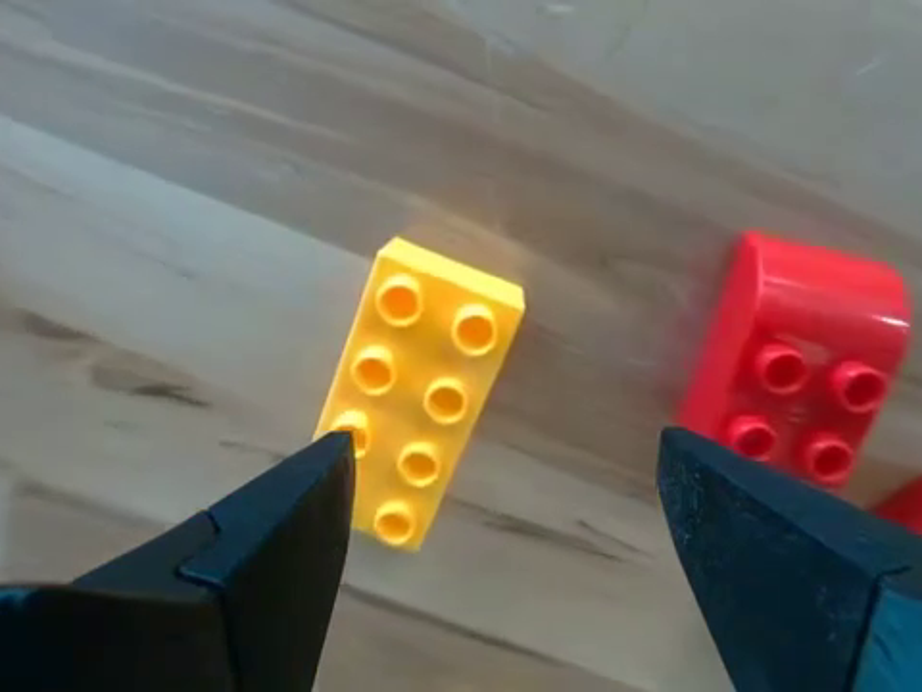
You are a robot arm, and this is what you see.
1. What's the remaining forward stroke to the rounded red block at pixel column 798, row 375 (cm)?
1.8 cm
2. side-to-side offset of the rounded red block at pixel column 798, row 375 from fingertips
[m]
right 0.058 m
